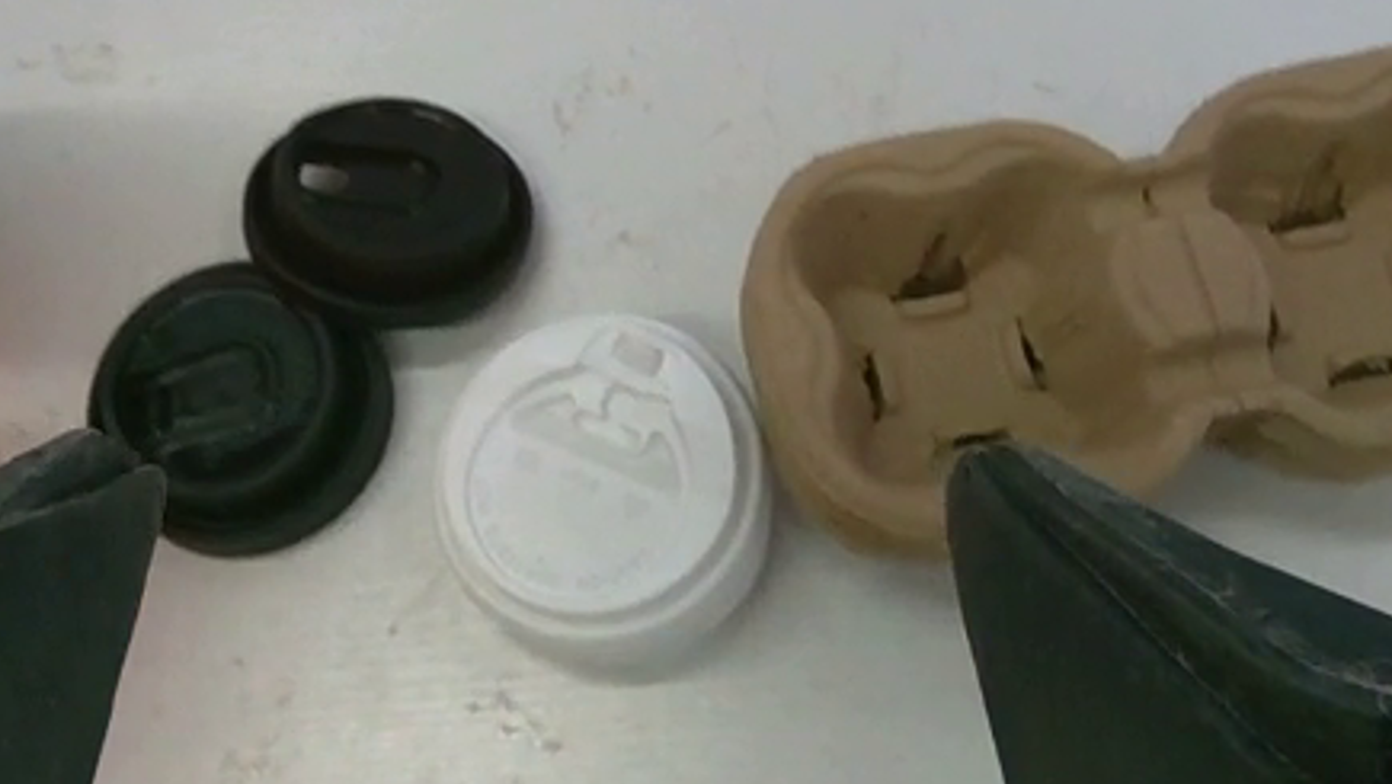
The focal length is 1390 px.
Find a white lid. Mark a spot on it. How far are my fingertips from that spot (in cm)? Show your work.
Where the fingertips would meet: at (544, 466), depth ~ 14.9 cm
White lid: at (606, 488), depth ~ 35.7 cm
Ahead = object depth - fingertip depth = 35.7 - 14.9 = 20.8 cm
Right of the fingertips ~ 1.2 cm
Down from the fingertips ~ 3.1 cm
Total distance = sqrt(ahead**2 + right**2 + down**2) = sqrt(20.8**2 + 1.2**2 + 3.1**2) = 21.1 cm
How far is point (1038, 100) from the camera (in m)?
0.450
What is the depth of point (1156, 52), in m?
0.453
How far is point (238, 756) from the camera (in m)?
0.389
